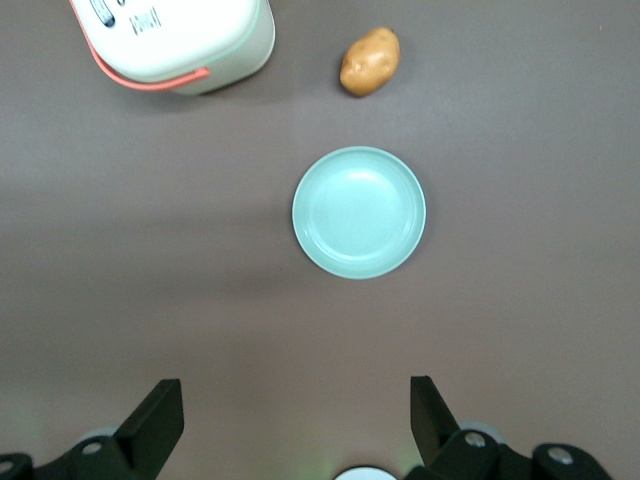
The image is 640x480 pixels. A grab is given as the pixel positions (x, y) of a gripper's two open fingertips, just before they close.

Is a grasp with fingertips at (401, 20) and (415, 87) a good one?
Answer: No

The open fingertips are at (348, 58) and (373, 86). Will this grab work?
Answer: No

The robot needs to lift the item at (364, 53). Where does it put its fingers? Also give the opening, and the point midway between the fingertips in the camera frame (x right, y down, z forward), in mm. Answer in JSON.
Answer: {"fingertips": [[351, 38], [387, 91]], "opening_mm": 87, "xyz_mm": [63, -244, 532]}

